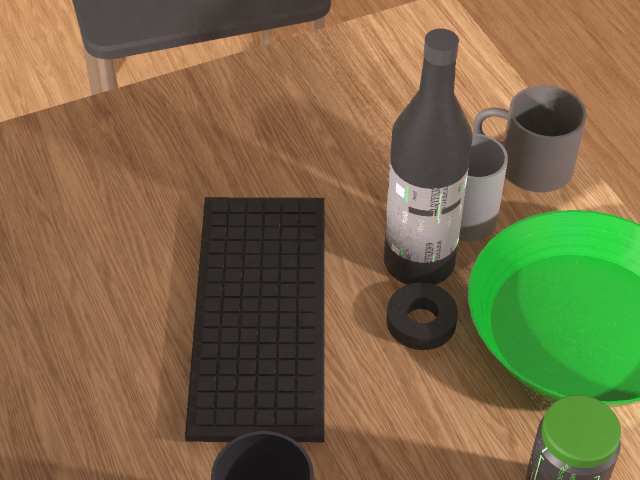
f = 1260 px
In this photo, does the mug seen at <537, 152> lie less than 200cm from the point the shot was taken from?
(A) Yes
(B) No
A
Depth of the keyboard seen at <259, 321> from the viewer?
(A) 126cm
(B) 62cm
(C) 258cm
A
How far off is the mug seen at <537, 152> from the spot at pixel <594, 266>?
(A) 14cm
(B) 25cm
A
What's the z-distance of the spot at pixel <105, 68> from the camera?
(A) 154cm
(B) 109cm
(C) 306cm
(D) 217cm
D
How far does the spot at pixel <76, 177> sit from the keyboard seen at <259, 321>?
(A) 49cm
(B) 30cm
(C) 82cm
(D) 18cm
B
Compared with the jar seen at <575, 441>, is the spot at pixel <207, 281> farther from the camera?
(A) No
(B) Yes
B
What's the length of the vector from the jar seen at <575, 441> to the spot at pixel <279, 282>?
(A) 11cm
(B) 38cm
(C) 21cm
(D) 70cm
B
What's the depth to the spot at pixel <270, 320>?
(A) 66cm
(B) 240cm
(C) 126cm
C
